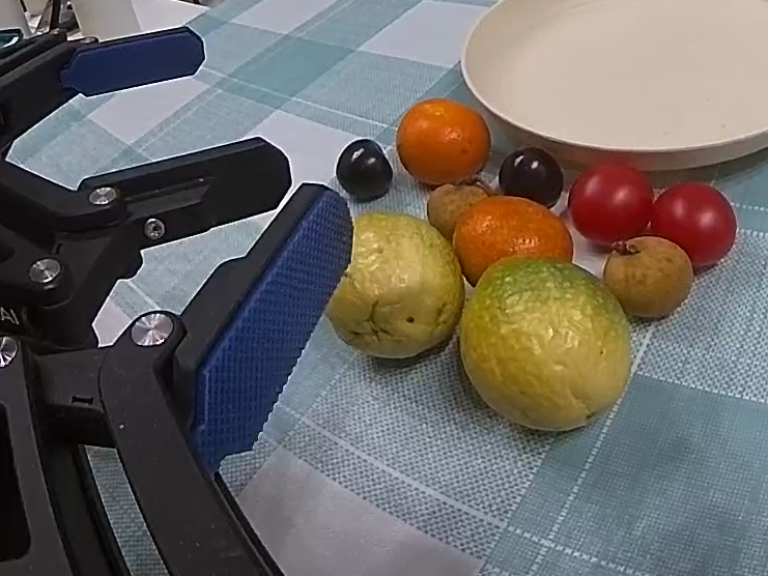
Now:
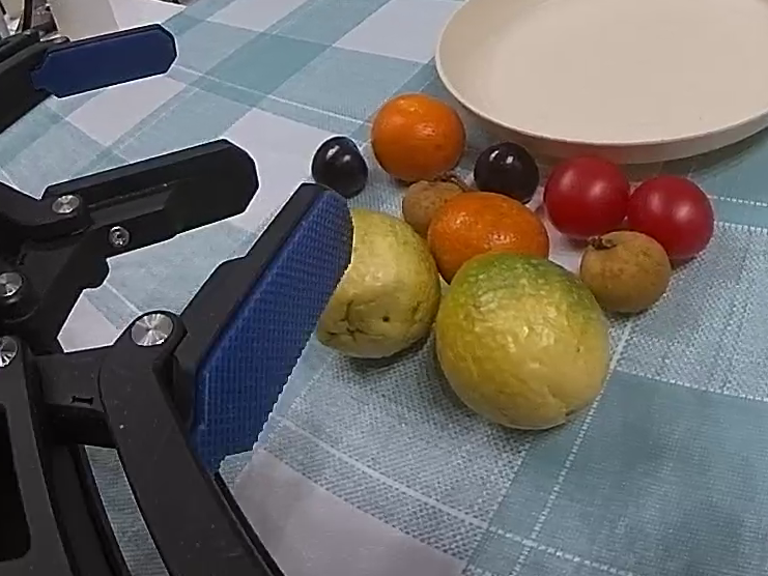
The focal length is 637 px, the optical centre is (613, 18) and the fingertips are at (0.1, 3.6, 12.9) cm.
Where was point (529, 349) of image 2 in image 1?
[553, 351]
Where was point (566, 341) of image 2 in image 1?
[589, 343]
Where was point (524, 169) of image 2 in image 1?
[549, 174]
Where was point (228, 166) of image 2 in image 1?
[262, 163]
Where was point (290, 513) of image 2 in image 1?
[304, 509]
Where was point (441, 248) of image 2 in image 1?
[466, 251]
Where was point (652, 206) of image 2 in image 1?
[675, 213]
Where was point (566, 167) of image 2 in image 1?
[591, 173]
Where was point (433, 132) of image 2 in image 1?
[459, 136]
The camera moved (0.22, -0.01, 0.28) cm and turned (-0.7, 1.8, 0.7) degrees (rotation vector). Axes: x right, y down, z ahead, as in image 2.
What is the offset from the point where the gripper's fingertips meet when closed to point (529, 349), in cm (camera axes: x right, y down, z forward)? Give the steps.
Match in image 1: (553, 351)
Lens distortion: too large to triangulate
Estimated depth ≈ 14.0 cm
Right of the camera ≈ -2.1 cm
Down from the camera ≈ 8.1 cm
Offset = (right, down, depth) - fingertips = (-2.1, 8.1, 14.0) - (0.1, 3.6, 12.9) = (-2.2, 4.5, 1.1) cm
Would the fingertips close on that exact spot? no
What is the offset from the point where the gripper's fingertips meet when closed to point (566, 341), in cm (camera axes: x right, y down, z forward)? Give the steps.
Match in image 1: (589, 343)
Lens distortion: too large to triangulate
Estimated depth ≈ 14.4 cm
Right of the camera ≈ -1.2 cm
Down from the camera ≈ 8.0 cm
Offset = (right, down, depth) - fingertips = (-1.2, 8.0, 14.4) - (0.1, 3.6, 12.9) = (-1.3, 4.4, 1.5) cm
Would the fingertips close on that exact spot? no
